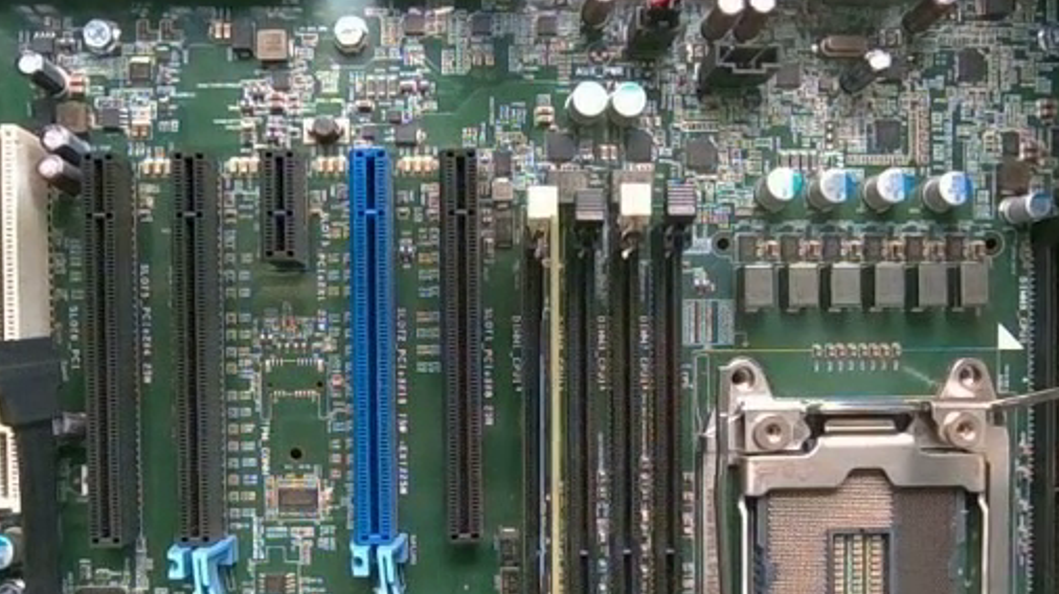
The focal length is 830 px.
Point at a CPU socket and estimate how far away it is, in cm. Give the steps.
Position in the image: (857, 551)
Endpoints: (702, 566), (1009, 566)
Apparent span = 1009 − 702 = 307 px
Real span ≈ 7.6 cm
Depth = focal length × real span ÷ apparent span = 830 × 7.6 ÷ 307 = 20.5 cm
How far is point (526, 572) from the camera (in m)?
0.198
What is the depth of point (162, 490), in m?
0.196
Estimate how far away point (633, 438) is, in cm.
19.6
